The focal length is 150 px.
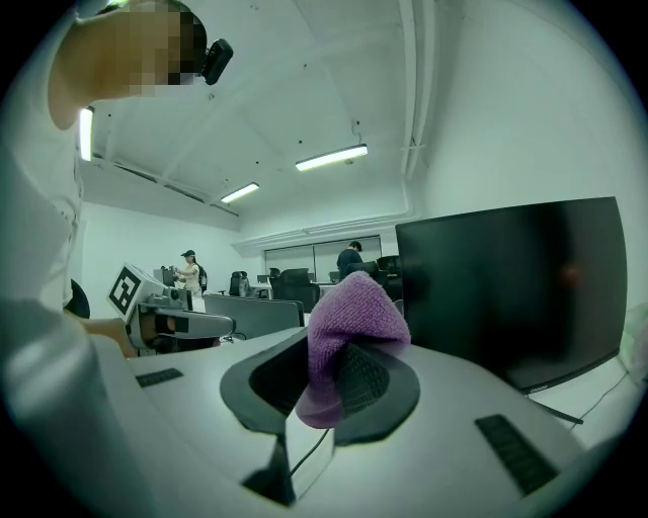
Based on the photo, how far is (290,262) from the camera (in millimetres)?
4583

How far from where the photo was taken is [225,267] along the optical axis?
14.022ft

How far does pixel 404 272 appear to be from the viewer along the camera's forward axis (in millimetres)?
256

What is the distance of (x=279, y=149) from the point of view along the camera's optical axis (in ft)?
8.542

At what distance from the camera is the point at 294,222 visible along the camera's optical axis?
4.104 meters

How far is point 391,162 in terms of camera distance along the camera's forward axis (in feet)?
9.674

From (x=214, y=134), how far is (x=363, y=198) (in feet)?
10.956

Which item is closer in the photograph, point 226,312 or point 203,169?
point 226,312

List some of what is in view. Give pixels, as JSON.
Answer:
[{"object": "purple cloth", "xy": [351, 318]}]

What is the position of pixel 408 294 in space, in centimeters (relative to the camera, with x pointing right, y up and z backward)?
(15.1, -7.4, -24.8)

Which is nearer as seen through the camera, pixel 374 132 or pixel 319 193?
pixel 374 132

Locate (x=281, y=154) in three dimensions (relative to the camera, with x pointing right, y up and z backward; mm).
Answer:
(-866, 2034, -2750)

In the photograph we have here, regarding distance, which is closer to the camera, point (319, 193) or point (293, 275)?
point (293, 275)

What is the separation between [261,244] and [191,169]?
2823mm

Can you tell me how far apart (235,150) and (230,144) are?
0.622 ft

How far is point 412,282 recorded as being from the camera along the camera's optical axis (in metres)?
0.245

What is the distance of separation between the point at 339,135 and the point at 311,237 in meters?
2.492

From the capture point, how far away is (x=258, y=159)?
2795 mm
